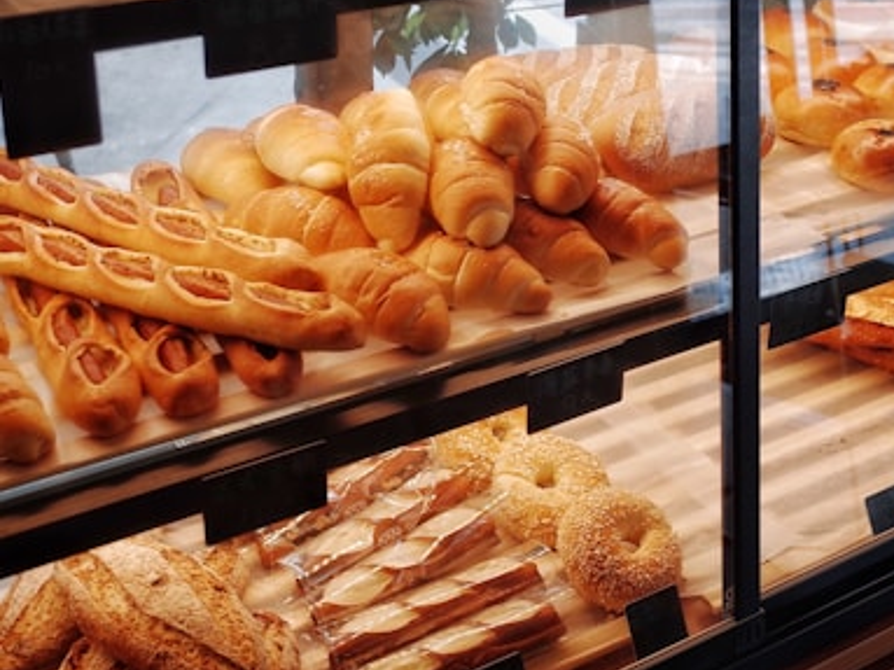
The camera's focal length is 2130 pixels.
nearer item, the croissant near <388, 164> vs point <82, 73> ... point <82, 73>
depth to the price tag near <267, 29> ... 1.36 m
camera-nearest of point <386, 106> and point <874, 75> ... point <386, 106>
